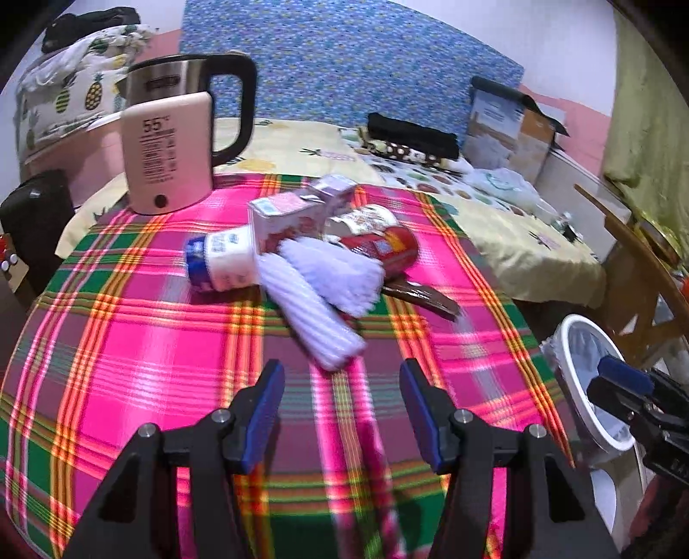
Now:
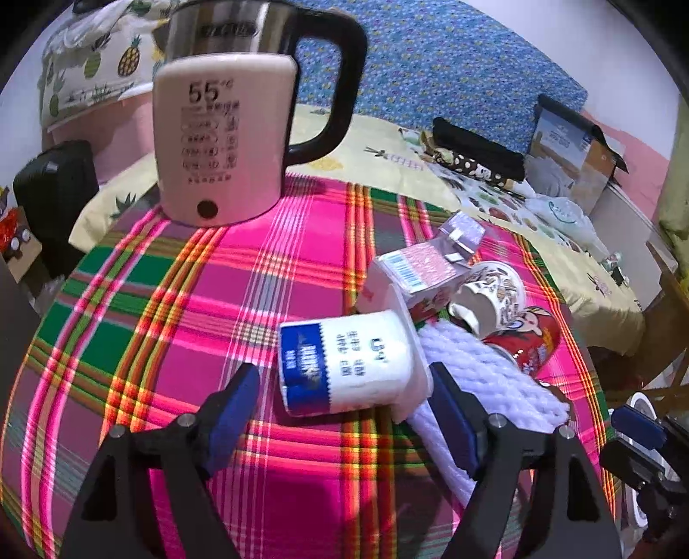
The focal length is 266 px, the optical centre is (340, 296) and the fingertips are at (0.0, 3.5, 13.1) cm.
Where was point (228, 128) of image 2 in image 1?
[169, 145]
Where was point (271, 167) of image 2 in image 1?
[201, 168]
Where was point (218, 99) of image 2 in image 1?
[161, 128]
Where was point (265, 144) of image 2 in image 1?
[195, 153]
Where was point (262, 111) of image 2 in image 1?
[190, 131]
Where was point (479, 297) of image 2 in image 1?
[340, 224]
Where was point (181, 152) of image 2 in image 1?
[141, 165]
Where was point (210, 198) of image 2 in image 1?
[162, 193]
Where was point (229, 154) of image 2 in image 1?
[171, 162]
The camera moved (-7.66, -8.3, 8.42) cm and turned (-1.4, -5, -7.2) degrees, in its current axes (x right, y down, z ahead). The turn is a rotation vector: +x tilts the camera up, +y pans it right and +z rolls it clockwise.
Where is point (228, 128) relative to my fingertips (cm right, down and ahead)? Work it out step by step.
Match in image 1: (169, 145)
Lens distortion: too large to triangulate
Depth by eye ≈ 16.4 cm
Right of the camera ≈ -8.8 cm
Down from the camera ≈ -13.2 cm
Offset = (right, down, depth) - fingertips = (-8.8, -13.2, 16.4) - (0.0, 3.5, 13.1) = (-8.8, -16.7, 3.3) cm
Between the fingers? no
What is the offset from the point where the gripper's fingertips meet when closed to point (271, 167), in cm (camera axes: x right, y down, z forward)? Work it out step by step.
Match in image 1: (201, 168)
Lens distortion: too large to triangulate
Depth by eye ≈ 22.7 cm
Right of the camera ≈ -6.7 cm
Down from the camera ≈ -12.4 cm
Offset = (right, down, depth) - fingertips = (-6.7, -12.4, 22.7) - (0.0, 3.5, 13.1) = (-6.7, -15.9, 9.6) cm
Between the fingers? no
